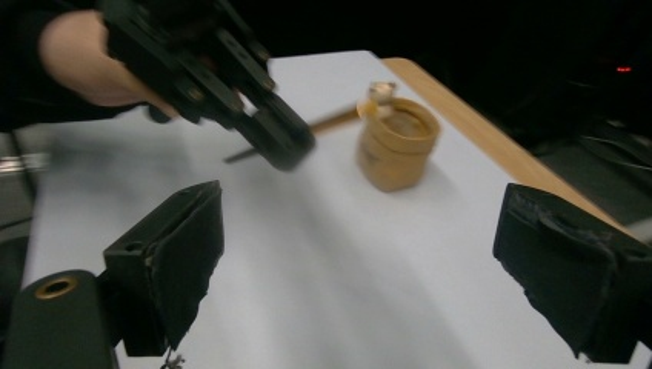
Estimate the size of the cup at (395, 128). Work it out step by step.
Physical size ≈ 10.2 cm
Edges: (373, 183), (408, 98)
Apparent size = √((408 − 373)² + (183 − 98)²) = 92 px
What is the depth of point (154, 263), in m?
0.06
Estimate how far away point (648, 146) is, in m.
1.64
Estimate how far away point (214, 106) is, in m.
0.18
